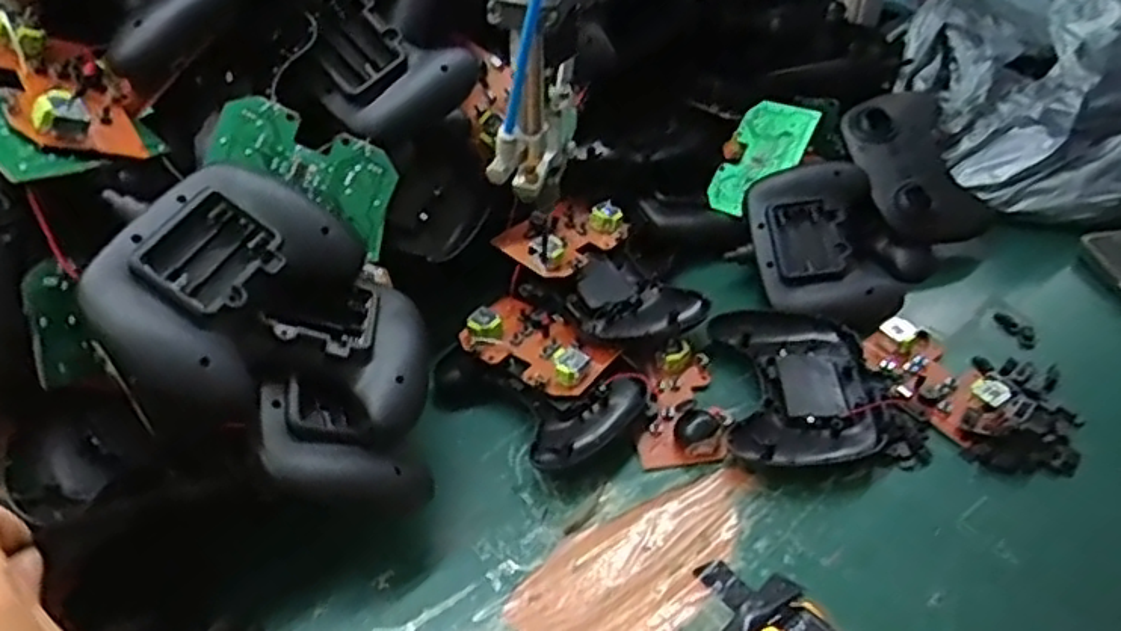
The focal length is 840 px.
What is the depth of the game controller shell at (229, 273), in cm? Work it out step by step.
Endpoints: (300, 191), (136, 387)
Actual size ≈ 12.0 cm
Size in the image = √((300 - 136)² + (387 - 191)²) = 256 px
Distance = focal length · actual size / size in the image = 840 · 12.0 / 256 = 39.4 cm
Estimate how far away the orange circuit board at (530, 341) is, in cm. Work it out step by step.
Endpoints: (470, 315), (597, 378)
Actual size ≈ 8.7 cm
Size in the image = √((597 - 470)² + (378 - 315)²) = 142 px
Distance = focal length · actual size / size in the image = 840 · 8.7 / 142 = 51.5 cm
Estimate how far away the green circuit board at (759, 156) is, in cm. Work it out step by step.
Endpoints: (787, 104), (734, 216)
Actual size ≈ 9.3 cm
Size in the image = √((787 - 734)² + (216 - 104)²) = 124 px
Distance = focal length · actual size / size in the image = 840 · 9.3 / 124 = 63.0 cm
